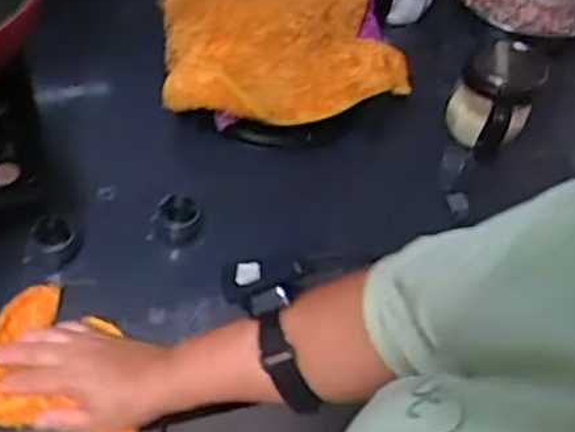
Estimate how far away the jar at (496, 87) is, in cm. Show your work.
Edges: (519, 41), (468, 149)
Actual size ~ 11.8 cm
Size in the image = sqrt((519 - 468)**2 + (149 - 41)**2) = 119 px
Focal length ~ 730 px
Distance = focal length * actual size / size in the image = 730 * 11.8 / 119 = 72.4 cm
